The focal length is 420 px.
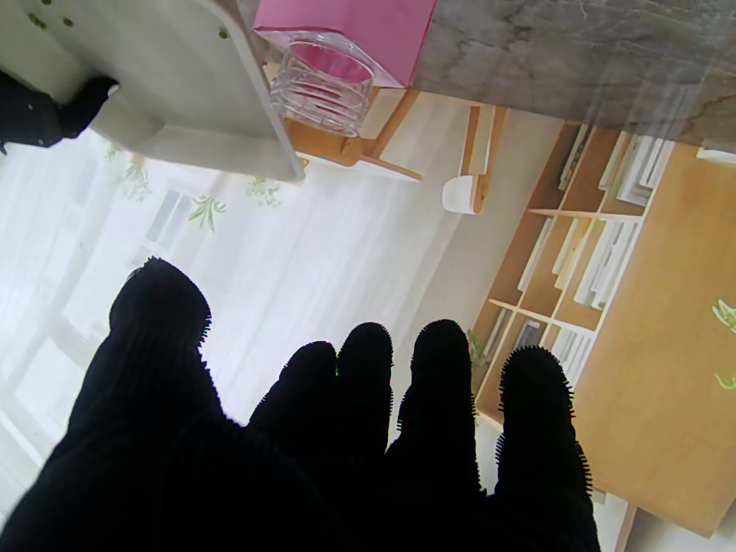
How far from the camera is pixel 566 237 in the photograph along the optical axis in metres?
0.466

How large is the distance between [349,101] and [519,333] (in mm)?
341

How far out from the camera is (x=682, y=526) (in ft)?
1.309

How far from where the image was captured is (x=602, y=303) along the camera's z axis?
441 millimetres

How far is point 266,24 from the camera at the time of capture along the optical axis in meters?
0.184

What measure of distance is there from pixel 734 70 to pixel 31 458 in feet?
3.280

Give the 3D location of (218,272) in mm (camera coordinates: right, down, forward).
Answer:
(-222, -5, 604)

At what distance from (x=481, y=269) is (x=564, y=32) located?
0.238 meters

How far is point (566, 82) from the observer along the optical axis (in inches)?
15.71

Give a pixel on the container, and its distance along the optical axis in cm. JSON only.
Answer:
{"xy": [336, 57], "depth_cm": 18.4}

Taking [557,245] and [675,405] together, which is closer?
[675,405]

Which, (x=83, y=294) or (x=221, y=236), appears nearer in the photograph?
(x=221, y=236)

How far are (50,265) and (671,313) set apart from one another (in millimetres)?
934

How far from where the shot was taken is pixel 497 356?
0.457 metres

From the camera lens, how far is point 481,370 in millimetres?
459

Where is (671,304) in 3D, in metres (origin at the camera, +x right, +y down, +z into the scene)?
(0.291, 0.028, 0.425)

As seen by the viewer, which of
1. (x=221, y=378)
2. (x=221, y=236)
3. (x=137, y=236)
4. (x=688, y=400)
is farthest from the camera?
(x=137, y=236)

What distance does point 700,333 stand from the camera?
0.413m
